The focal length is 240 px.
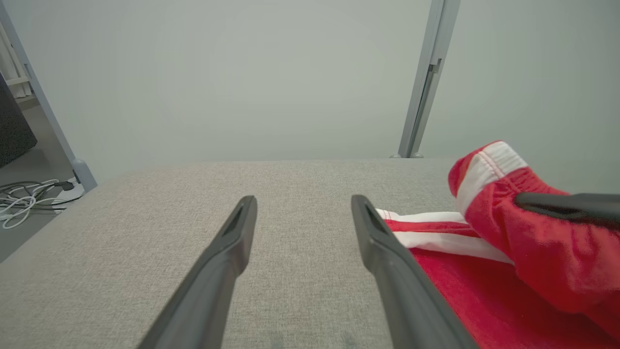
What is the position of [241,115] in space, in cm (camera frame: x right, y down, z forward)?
(-17.1, -14.0, 62.8)

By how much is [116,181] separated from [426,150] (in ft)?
2.440

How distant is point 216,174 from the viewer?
14.03 inches

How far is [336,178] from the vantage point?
1.115 feet

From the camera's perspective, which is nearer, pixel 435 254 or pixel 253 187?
pixel 435 254

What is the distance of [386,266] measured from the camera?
7.1 centimetres

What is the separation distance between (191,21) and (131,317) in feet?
1.864

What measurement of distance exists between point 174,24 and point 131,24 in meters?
0.093

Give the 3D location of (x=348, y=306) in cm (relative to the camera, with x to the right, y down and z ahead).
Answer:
(3.0, 10.2, 17.5)

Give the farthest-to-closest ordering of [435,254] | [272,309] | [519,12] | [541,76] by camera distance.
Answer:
1. [541,76]
2. [519,12]
3. [435,254]
4. [272,309]

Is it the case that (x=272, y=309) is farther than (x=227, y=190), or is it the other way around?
(x=227, y=190)

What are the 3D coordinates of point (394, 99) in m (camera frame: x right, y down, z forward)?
(0.231, -0.183, 0.629)

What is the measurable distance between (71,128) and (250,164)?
1.918 ft

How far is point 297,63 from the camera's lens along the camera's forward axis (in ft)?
1.880

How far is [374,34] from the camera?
1.803 feet

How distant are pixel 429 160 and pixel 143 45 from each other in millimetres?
649

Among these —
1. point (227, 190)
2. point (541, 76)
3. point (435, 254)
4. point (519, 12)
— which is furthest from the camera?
point (541, 76)

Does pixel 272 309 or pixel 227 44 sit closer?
pixel 272 309

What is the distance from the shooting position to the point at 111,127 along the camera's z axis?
618 millimetres

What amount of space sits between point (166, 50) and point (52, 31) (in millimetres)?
248

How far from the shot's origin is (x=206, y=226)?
0.836 ft

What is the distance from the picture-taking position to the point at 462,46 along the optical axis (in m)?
0.567

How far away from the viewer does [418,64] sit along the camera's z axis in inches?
23.17
